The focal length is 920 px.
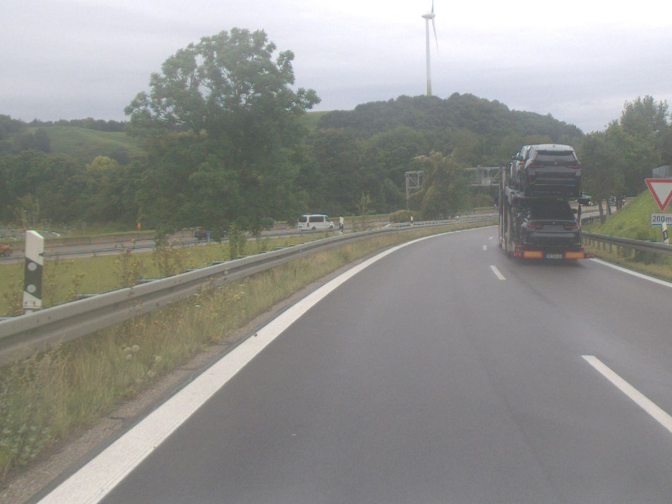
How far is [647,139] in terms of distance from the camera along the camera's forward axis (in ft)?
96.8

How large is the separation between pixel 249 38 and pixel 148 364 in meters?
46.2

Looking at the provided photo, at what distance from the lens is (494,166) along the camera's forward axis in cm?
3277

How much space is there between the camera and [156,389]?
8.18m

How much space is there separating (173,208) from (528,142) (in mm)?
34221

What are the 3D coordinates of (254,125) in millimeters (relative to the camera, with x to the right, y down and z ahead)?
(-4691, -6978, 53596)

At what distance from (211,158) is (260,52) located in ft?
25.0

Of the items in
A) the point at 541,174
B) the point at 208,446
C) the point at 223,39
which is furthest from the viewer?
the point at 223,39

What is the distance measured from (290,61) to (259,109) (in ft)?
11.6

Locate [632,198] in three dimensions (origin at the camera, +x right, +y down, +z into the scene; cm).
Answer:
(976, -168, 2978)

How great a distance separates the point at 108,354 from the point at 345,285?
11326mm

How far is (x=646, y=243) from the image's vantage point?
29.6 metres

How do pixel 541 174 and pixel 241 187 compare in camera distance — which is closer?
pixel 541 174

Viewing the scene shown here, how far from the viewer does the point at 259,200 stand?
52.3m

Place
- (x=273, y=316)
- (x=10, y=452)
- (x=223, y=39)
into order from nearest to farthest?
(x=10, y=452) < (x=273, y=316) < (x=223, y=39)

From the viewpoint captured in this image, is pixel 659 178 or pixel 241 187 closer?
pixel 659 178

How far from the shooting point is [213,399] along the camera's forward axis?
25.5 feet

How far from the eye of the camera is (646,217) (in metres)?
29.7

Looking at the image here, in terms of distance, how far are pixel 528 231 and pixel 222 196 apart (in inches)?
1074

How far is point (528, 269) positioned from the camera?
27.7 metres

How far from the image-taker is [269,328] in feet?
40.8

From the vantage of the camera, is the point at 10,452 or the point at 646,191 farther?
the point at 646,191

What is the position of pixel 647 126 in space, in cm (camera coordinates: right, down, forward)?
(1018, -391, 2946)
